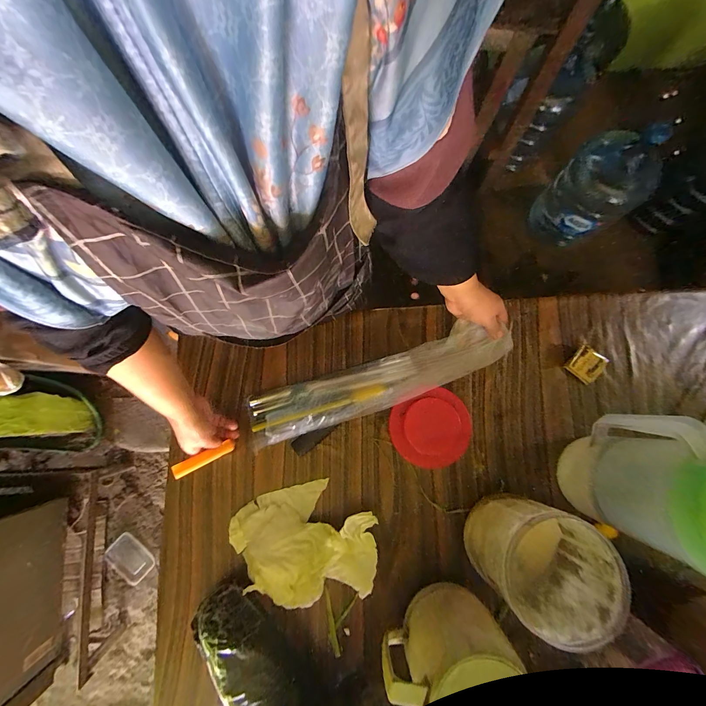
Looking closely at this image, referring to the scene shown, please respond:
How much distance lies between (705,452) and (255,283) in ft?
1.588

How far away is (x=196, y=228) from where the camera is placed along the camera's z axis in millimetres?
186

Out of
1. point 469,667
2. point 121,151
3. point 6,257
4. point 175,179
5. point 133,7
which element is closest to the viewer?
point 133,7

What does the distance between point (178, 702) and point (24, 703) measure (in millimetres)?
899

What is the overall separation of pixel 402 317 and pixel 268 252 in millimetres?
425

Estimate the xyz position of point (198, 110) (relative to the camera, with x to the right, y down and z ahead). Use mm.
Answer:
(-67, -105, 141)

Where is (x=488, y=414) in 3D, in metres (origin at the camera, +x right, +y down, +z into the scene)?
(0.247, 0.112, 0.595)

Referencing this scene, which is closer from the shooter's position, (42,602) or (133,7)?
(133,7)

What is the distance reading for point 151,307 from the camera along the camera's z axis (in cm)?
30.5

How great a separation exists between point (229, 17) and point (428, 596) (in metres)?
0.627

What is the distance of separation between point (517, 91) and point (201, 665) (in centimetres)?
152.4

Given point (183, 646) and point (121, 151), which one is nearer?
point (121, 151)

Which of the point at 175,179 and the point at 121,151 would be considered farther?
the point at 175,179

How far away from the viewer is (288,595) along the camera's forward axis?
49.4 centimetres

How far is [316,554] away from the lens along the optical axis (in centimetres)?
51.3

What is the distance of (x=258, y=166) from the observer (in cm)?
17.5

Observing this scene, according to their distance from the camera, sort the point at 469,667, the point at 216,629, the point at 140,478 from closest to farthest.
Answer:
the point at 469,667
the point at 216,629
the point at 140,478

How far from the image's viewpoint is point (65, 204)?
0.174m

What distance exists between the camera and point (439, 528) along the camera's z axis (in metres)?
0.551

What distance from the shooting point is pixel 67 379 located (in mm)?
1106

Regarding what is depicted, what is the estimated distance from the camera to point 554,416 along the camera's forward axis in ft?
1.935

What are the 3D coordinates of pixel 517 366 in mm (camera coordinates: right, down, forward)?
(304, 25, 605)

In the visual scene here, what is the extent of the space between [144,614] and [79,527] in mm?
426
